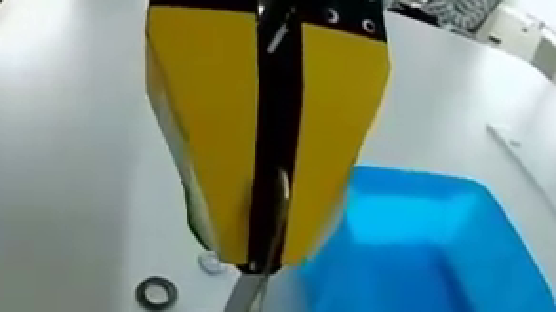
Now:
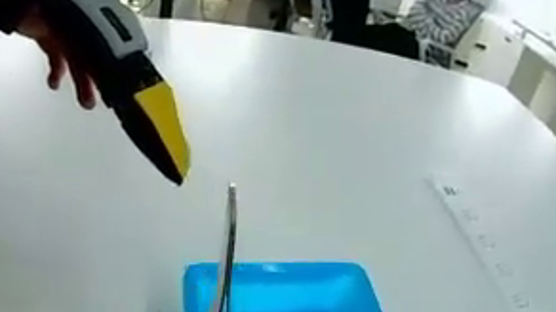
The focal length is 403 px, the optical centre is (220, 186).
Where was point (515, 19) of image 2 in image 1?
[529, 13]
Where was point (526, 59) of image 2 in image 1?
[543, 51]
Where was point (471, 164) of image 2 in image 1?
[525, 124]
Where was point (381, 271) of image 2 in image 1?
hidden
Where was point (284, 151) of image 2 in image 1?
hidden
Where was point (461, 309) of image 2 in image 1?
[551, 252]
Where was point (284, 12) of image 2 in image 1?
out of view
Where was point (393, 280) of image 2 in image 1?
hidden
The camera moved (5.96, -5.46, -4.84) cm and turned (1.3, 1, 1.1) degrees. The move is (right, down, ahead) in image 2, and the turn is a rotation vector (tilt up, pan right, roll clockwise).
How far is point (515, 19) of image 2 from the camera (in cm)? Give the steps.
Match in image 1: (529, 13)
Lens distortion: too large to triangulate
Depth ~ 357.1 cm
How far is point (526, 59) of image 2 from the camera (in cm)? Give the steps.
Match in image 1: (543, 51)
Lens distortion: too large to triangulate
Depth ~ 228.8 cm
